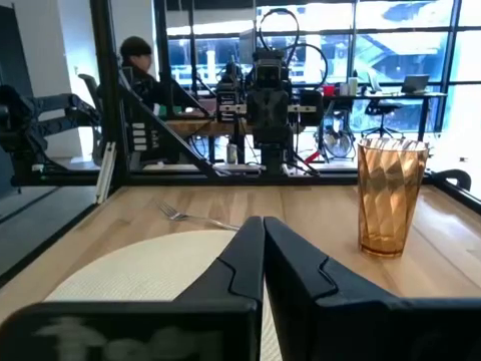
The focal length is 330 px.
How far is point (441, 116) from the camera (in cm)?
405.2
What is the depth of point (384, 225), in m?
0.440
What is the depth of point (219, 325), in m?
0.034
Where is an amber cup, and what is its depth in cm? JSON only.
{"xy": [392, 158], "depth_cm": 41.3}
